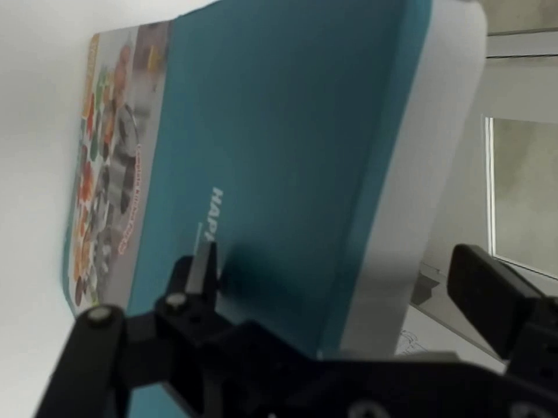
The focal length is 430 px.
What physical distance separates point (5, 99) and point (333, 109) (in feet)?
1.019

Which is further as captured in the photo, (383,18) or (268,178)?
(268,178)

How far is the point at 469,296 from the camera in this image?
15.1cm

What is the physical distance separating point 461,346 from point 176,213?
1669mm

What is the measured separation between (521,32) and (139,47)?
4.616 feet

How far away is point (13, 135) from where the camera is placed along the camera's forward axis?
0.328 metres

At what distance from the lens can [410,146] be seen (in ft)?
0.350

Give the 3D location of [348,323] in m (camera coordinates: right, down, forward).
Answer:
(0.018, 0.030, 0.115)

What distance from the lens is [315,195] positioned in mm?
118

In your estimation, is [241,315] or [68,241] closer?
[241,315]

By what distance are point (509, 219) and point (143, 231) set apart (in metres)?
2.612

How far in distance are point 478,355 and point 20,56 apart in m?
1.678

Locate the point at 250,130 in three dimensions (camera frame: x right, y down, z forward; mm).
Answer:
(-10, -27, 145)

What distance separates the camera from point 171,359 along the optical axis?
0.377ft

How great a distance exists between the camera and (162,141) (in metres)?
0.205

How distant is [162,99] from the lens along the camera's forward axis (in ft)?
0.686

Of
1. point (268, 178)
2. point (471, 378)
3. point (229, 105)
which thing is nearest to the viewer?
point (471, 378)

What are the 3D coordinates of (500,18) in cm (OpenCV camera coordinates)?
(94.1, -81.2, 188.9)

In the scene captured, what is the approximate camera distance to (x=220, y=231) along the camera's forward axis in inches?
6.08

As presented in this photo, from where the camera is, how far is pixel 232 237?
0.149 meters

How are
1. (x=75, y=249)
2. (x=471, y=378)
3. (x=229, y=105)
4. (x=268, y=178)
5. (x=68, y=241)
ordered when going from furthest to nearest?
(x=68, y=241)
(x=75, y=249)
(x=229, y=105)
(x=268, y=178)
(x=471, y=378)

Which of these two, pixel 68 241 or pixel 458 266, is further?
pixel 68 241

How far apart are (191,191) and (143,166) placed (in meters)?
0.061
